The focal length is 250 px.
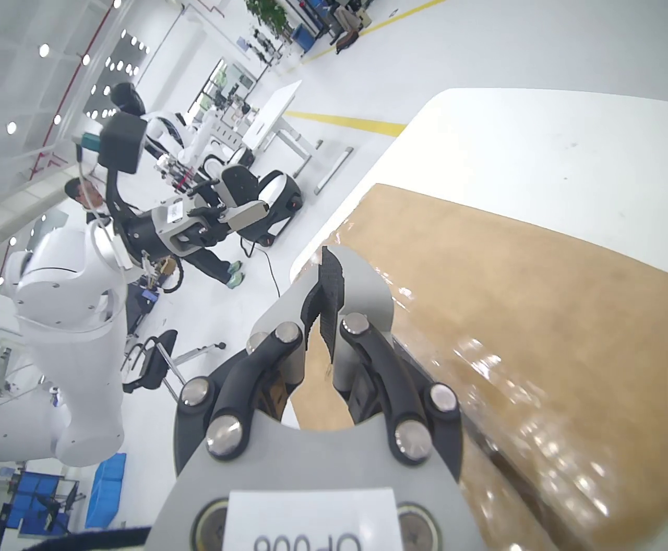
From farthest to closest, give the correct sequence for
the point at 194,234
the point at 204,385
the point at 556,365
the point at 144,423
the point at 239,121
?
the point at 239,121 → the point at 144,423 → the point at 194,234 → the point at 556,365 → the point at 204,385

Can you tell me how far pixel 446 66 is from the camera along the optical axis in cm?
159.7

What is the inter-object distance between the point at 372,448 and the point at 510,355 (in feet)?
0.403

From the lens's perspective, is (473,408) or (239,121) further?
(239,121)

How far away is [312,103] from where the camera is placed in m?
3.418

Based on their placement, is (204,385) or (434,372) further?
(434,372)

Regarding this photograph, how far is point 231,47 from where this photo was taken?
5376mm

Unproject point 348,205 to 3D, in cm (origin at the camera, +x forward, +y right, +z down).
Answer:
(63.1, 5.8, -14.9)

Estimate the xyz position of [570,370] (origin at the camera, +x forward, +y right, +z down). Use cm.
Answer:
(11.3, 12.2, 5.3)

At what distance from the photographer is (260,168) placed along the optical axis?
3767mm

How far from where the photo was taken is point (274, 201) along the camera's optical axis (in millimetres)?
2074

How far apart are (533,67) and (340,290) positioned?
1713 mm

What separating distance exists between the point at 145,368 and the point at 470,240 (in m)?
2.316

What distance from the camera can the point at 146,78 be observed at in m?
5.012

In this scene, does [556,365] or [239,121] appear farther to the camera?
[239,121]

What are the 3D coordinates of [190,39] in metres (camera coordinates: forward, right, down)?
(5.085, -2.887, -4.865)

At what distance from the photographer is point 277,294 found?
6.290 feet

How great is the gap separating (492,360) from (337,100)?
3280mm

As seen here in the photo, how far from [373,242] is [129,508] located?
3499 millimetres

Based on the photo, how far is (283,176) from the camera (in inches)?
83.49

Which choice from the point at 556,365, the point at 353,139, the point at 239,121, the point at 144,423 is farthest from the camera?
the point at 239,121

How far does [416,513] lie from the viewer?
0.045 m

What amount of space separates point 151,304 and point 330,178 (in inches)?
179.87
